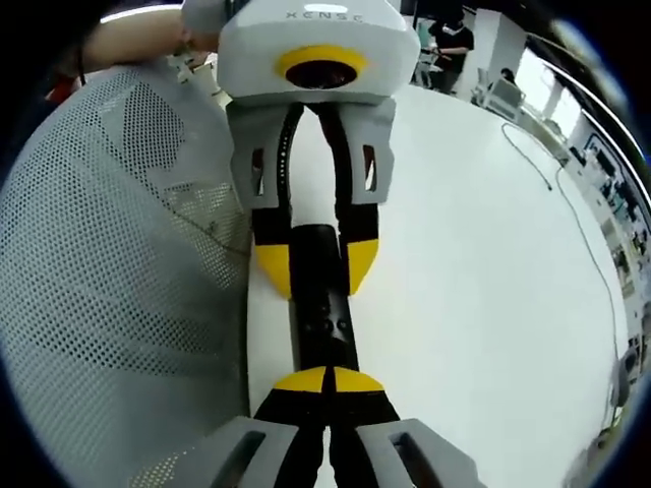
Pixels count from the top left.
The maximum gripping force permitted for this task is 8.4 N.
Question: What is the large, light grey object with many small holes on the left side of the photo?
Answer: A mesh basket

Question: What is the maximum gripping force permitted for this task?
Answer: 8.4 N

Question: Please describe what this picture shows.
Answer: Two grippers with yellow-marked fingertips hold a black elongated object over a white table, beside a mesh container, with a room and people in the background.

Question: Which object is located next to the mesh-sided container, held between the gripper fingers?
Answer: A black elongated object

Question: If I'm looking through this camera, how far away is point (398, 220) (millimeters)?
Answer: 200 millimeters from the camera.

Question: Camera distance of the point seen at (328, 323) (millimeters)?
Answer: Estimated at 141 millimeters.

